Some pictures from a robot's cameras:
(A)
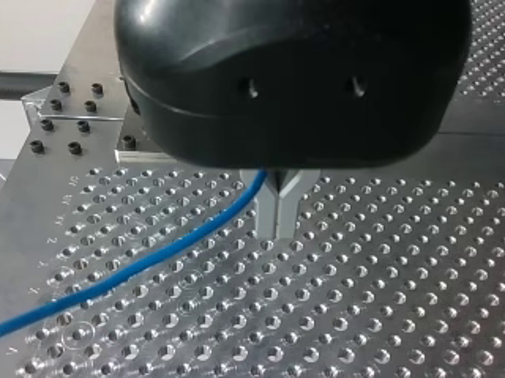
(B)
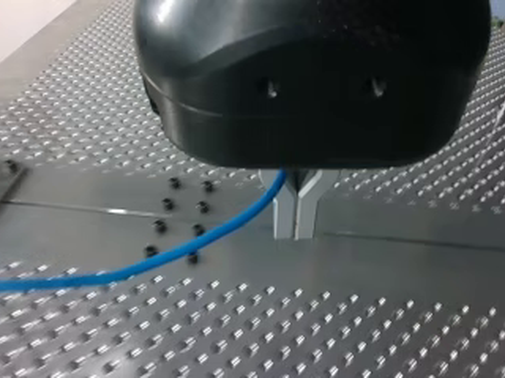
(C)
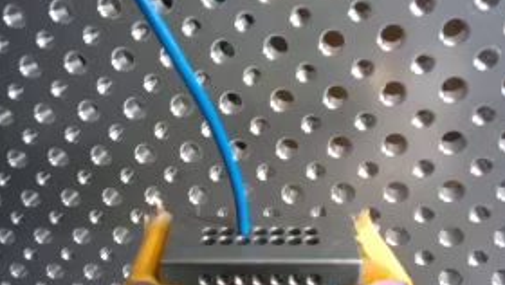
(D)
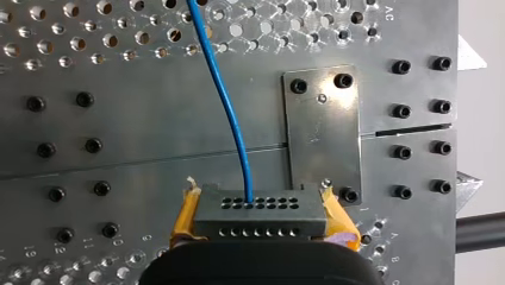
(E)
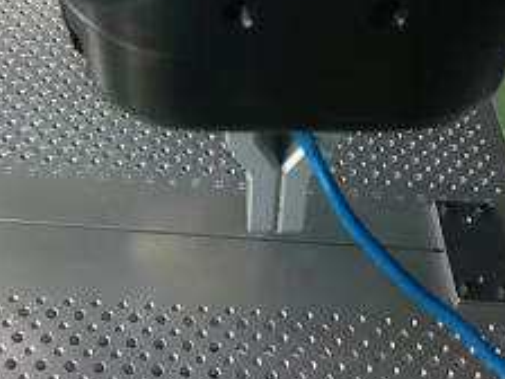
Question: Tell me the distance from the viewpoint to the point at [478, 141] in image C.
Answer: 19.6 centimetres

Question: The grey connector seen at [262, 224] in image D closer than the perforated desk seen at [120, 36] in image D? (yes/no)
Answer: Yes

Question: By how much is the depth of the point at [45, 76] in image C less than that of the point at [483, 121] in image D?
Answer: 7.6 centimetres

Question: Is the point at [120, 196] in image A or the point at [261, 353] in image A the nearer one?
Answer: The point at [261, 353] in image A

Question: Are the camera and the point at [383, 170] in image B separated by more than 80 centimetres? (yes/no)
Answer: No

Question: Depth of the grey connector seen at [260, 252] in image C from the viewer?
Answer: 11.3 centimetres

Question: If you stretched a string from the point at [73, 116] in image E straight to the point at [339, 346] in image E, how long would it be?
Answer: 31.5 centimetres

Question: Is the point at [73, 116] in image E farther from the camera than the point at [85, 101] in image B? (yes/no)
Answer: Yes

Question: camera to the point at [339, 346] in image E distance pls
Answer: 50.6 centimetres

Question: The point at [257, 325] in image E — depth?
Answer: 50.9 centimetres

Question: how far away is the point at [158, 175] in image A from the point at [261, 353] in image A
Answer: 16.4 centimetres

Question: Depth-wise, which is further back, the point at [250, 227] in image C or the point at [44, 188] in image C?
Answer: The point at [44, 188] in image C

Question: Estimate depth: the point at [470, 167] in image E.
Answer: 64.0 centimetres

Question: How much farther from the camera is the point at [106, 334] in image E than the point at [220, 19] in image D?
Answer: 26.0 centimetres

